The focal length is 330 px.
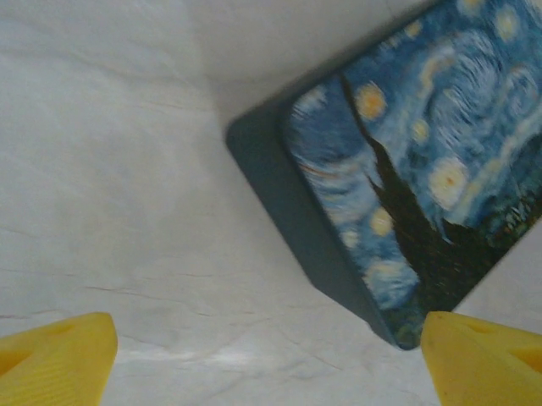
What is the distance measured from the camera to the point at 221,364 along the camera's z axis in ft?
0.647

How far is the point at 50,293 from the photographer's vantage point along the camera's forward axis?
0.157 metres

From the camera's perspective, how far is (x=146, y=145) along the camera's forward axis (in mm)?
166

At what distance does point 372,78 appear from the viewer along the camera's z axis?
0.403 ft

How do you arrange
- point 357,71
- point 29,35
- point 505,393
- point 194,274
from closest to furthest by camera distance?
point 505,393 < point 357,71 < point 29,35 < point 194,274

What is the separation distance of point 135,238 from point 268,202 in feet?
0.233

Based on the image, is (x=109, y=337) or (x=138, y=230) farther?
(x=138, y=230)

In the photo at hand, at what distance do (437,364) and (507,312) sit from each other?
0.289 meters

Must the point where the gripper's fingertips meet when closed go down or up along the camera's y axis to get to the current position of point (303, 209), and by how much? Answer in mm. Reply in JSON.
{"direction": "up", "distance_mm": 33}

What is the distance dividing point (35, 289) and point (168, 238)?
2.54 inches

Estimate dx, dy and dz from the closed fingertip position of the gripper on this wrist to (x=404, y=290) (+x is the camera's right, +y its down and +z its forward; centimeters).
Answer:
(5.9, 0.2, 5.0)

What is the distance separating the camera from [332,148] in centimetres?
12.0

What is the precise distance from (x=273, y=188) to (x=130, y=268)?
0.279 feet

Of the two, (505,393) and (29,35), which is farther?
(29,35)

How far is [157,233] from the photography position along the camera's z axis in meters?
0.173

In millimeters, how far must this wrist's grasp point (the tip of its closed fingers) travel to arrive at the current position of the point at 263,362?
133

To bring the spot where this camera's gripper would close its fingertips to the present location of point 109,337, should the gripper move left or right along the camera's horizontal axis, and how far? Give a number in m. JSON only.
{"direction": "left", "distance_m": 0.044}

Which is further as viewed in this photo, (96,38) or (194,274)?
(194,274)

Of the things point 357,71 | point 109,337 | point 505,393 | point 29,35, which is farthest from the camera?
point 29,35

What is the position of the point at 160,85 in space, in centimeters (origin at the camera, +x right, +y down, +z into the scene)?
(-5.3, -5.9, 16.5)

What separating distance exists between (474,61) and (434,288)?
0.102 meters

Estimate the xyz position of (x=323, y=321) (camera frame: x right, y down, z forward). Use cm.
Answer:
(3.8, 7.9, 22.3)

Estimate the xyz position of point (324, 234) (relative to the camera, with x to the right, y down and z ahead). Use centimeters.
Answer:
(2.3, 1.2, 13.2)

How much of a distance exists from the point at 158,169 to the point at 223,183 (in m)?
0.035

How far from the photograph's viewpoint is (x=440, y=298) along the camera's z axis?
6.04 inches

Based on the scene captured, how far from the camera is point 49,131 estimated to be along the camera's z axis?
0.490ft

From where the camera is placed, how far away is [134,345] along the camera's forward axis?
0.176 metres
